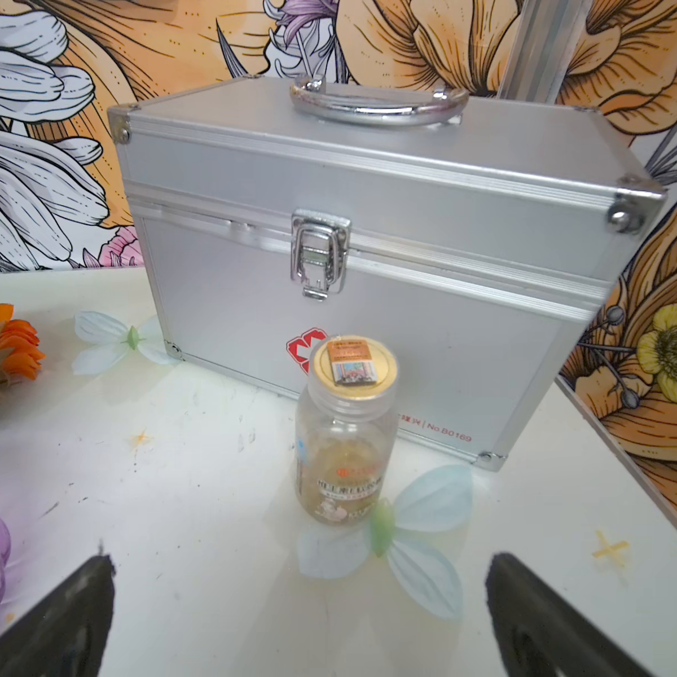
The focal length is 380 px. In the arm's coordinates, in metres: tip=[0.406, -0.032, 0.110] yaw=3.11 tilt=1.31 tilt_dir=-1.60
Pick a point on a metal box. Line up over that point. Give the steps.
Metal box: pixel (451, 238)
Going straight down, the gripper lands at: (299, 673)
Error right in the image ≈ 0.064 m
Error up in the image ≈ 0.120 m
Image right, in the arm's axes = (cos(yaw), sin(yaw)) = (cos(3.11), sin(3.11)) = (-1.000, 0.032)
Image up, in the arm's axes = (-sin(yaw), cos(yaw)) = (-0.032, -1.000)
Move = error right × image right + error up × image up = 0.064 × (-1.000, 0.032) + 0.120 × (-0.032, -1.000) = (-0.068, -0.118) m
New position = tip + move = (0.406, -0.032) + (-0.068, -0.118) = (0.338, -0.150) m
Length of the move = √((-0.068)² + (-0.118)²) = 0.136 m
Lined up before the move (within 0.02 m)? 0.136 ≥ 0.02, so no
